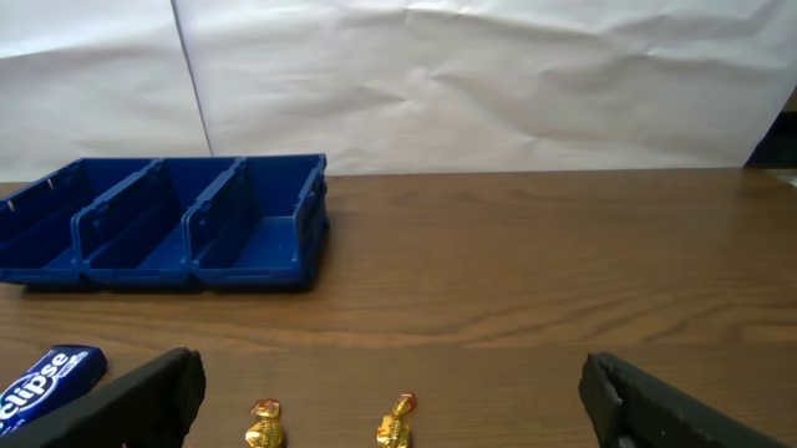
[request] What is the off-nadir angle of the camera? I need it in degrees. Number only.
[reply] 60
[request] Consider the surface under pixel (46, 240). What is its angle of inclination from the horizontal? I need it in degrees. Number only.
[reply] 87
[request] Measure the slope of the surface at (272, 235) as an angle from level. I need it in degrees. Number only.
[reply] 1
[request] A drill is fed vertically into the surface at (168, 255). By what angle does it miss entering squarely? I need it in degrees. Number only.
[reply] 2
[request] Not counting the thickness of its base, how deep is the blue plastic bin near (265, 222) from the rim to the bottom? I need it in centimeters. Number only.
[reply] 7.8
